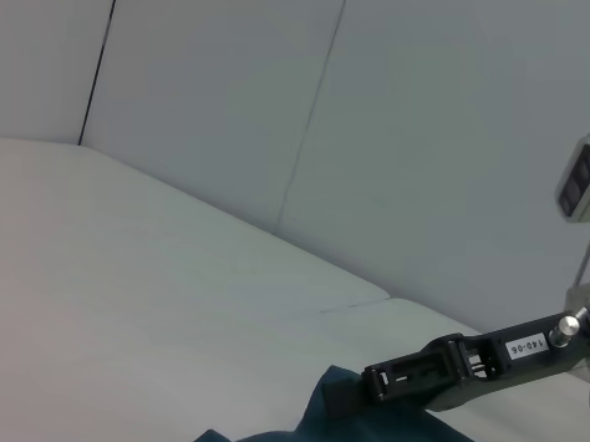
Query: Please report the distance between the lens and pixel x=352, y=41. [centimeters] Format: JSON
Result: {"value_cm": 96.2}
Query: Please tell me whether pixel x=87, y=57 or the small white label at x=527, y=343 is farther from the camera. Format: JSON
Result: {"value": "pixel x=87, y=57"}
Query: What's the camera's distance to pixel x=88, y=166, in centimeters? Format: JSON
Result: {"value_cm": 108.1}
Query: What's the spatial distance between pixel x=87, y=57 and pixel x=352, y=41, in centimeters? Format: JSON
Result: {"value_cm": 43.7}
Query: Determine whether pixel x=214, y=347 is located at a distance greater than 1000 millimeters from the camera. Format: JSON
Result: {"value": false}
